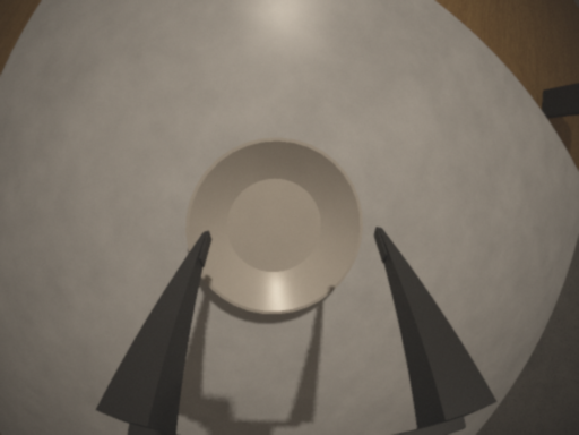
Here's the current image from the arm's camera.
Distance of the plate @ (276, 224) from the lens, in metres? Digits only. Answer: 0.246
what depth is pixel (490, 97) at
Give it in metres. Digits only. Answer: 0.277
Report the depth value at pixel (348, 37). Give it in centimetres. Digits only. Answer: 23.7
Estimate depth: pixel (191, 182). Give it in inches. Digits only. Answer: 9.1
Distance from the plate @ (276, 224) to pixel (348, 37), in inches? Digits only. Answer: 8.3
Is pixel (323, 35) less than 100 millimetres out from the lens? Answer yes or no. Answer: no
